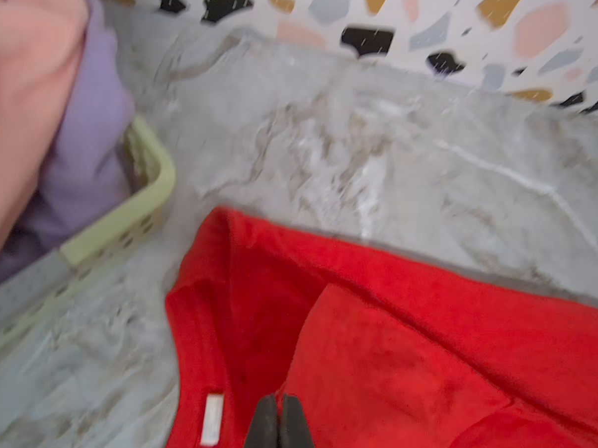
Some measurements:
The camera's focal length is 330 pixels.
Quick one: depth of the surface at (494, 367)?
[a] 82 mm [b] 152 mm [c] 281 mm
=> c
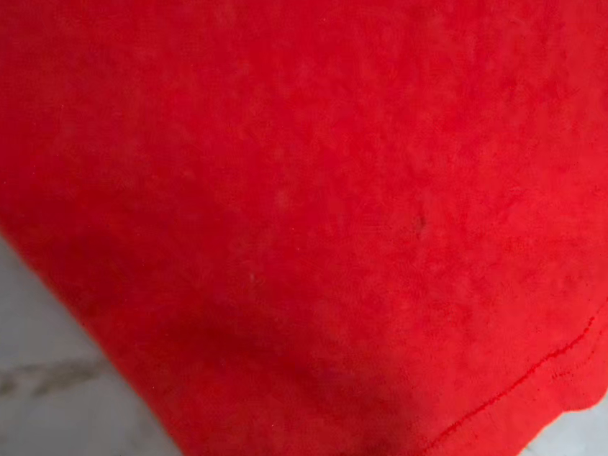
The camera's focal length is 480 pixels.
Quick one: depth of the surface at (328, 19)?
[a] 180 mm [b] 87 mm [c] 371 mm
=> b
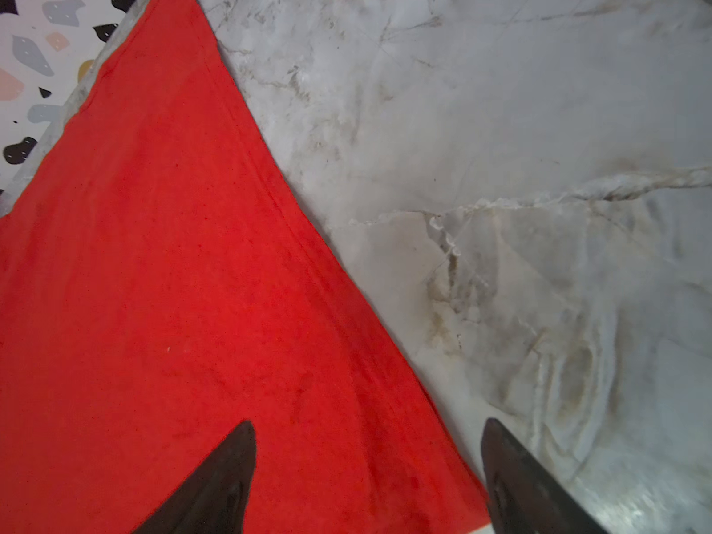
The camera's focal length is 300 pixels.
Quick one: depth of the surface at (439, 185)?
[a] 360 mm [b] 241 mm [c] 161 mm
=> c
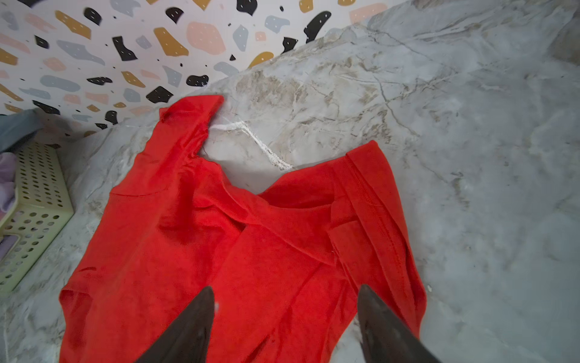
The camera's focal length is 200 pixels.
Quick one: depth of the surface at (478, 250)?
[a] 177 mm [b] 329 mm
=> a
